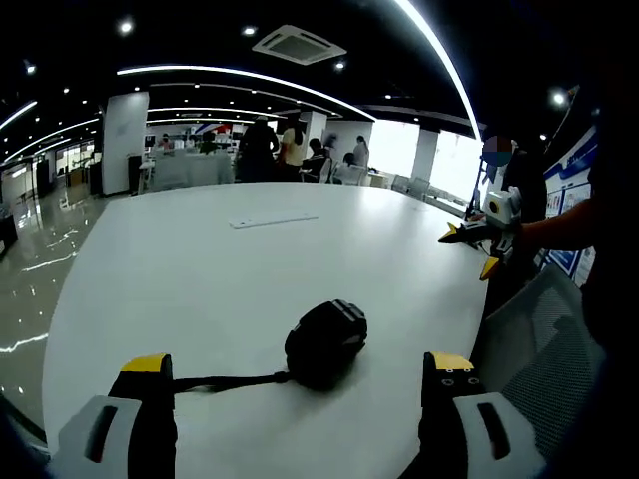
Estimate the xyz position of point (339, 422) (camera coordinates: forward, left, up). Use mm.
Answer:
(155, -30, -162)

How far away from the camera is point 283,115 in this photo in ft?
18.798

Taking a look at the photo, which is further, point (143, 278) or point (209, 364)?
point (143, 278)

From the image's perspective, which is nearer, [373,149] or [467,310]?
[467,310]

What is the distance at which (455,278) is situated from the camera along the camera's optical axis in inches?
16.81

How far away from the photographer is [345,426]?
0.151 metres

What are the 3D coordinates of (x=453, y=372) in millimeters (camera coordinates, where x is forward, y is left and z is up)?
(73, -70, -57)

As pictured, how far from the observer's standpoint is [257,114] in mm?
5452

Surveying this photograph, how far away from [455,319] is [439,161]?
5.822m

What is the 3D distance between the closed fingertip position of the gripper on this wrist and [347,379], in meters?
0.124

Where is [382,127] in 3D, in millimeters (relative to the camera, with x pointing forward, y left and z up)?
(5346, -2244, 3867)

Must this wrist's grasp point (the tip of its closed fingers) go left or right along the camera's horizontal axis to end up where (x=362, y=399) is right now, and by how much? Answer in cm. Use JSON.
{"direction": "right", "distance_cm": 5.3}

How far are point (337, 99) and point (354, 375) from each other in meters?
6.050

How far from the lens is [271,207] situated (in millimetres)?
699

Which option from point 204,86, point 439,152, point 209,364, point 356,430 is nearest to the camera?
point 356,430

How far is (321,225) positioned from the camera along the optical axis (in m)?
0.607

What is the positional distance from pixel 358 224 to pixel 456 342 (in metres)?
0.481

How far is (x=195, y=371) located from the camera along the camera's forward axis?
180 millimetres

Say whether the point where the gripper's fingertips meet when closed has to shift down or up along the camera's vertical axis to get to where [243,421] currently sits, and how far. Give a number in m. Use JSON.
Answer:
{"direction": "down", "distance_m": 0.096}

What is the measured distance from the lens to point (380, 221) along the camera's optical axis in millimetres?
733

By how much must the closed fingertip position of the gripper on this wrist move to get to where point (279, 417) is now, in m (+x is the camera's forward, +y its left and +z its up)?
(0.039, 0.032, -0.095)

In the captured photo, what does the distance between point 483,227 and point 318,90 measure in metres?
5.663

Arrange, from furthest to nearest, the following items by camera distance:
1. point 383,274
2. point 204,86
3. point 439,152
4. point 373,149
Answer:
point 373,149
point 439,152
point 204,86
point 383,274

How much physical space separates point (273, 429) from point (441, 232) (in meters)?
0.890

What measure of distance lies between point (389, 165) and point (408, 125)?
144.5 centimetres

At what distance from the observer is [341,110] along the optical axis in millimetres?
5443

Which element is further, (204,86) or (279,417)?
(204,86)
